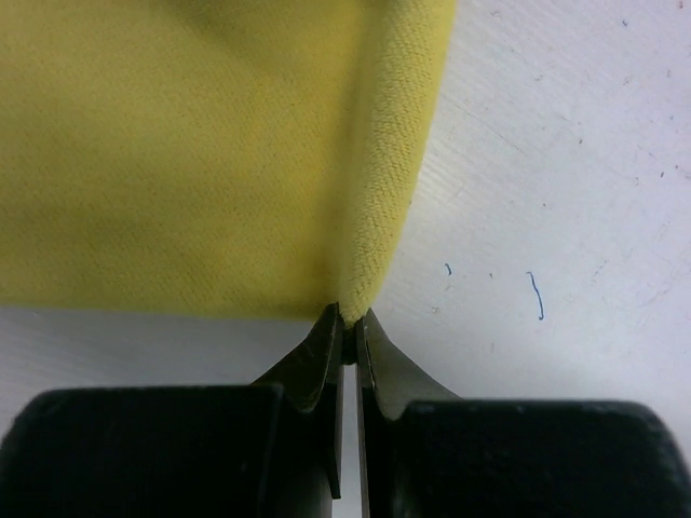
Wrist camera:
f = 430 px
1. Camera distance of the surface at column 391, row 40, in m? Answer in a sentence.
From the lens, the surface at column 391, row 40 is about 0.132 m away.
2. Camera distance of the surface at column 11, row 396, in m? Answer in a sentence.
From the lens, the surface at column 11, row 396 is about 0.147 m away.
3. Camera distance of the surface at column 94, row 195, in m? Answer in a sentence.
From the lens, the surface at column 94, row 195 is about 0.135 m away.
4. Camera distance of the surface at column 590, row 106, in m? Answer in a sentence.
From the lens, the surface at column 590, row 106 is about 0.173 m away.
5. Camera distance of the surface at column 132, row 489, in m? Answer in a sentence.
From the lens, the surface at column 132, row 489 is about 0.029 m away.
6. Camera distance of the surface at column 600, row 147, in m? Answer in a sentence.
From the lens, the surface at column 600, row 147 is about 0.178 m away.
